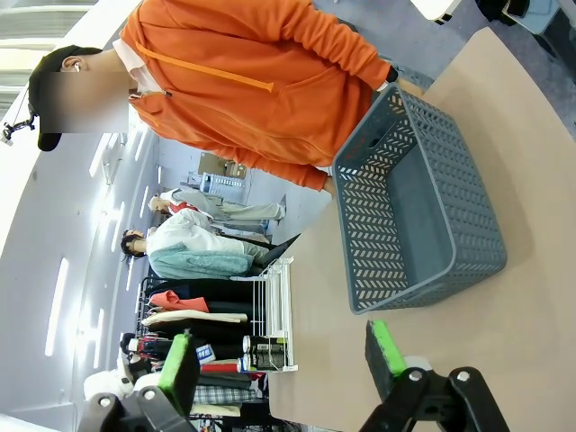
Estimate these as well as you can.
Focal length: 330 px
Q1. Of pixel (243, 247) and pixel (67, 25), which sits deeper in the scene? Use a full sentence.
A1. Between pixel (243, 247) and pixel (67, 25), the more distant from the lens is pixel (67, 25).

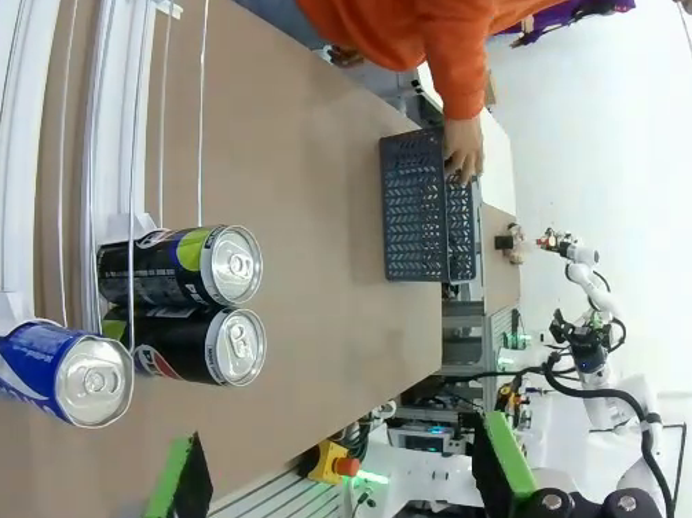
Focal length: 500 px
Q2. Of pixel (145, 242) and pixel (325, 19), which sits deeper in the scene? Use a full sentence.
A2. Between pixel (145, 242) and pixel (325, 19), the more distant from the lens is pixel (325, 19).

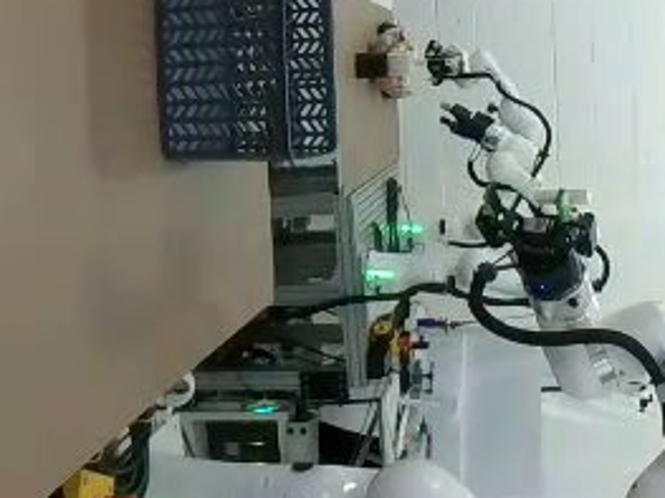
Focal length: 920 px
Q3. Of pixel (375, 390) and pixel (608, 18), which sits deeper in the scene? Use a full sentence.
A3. Between pixel (375, 390) and pixel (608, 18), the more distant from the lens is pixel (608, 18).

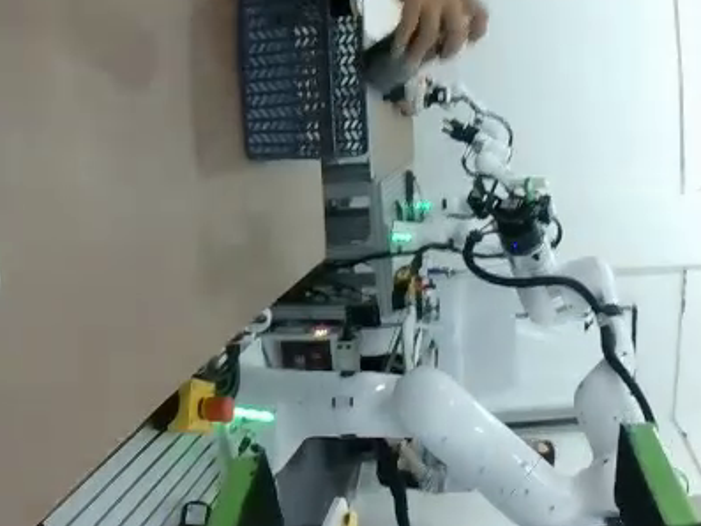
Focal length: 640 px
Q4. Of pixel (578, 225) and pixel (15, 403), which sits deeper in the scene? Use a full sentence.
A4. Between pixel (578, 225) and pixel (15, 403), the more distant from the lens is pixel (578, 225).

